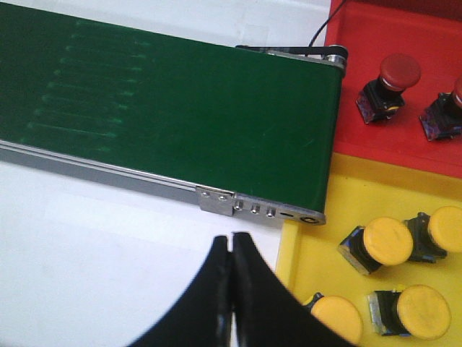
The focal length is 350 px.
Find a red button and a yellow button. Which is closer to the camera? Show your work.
Red button: pixel (400, 70), depth: about 33.8 cm
Yellow button: pixel (424, 314), depth: about 26.2 cm
Compare the depths: 26.2 < 33.8
Closer to the camera: yellow button
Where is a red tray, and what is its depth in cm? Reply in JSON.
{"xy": [422, 29], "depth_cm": 45.4}
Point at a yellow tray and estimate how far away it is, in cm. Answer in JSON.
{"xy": [368, 189], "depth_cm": 37.4}
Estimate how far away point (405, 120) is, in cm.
40.4
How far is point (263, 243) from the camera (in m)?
0.36
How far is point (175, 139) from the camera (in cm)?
31.9
